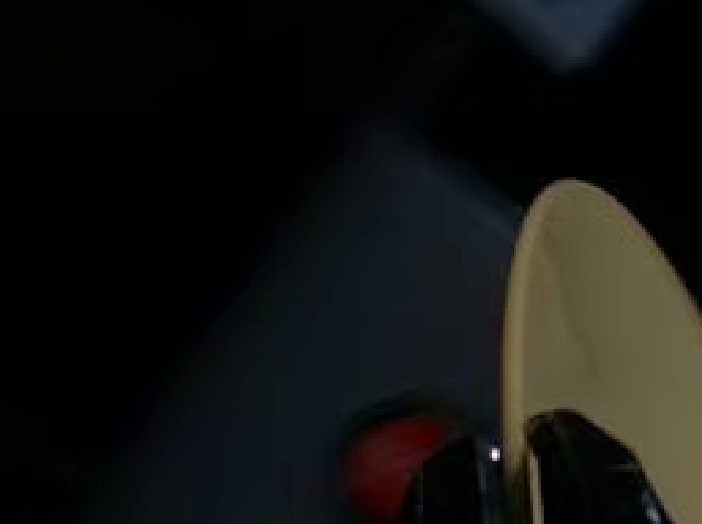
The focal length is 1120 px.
Which is farther out, point <476, 208> or point <648, 383>?
point <476, 208>

Which is farther out, point <249, 495> or point <501, 517>?
point <249, 495>

Which is farther out, point <299, 410> or point <553, 50>?
point <553, 50>

please estimate depth for point <318, 279>
Measure in centimetres. Round it.
35 centimetres

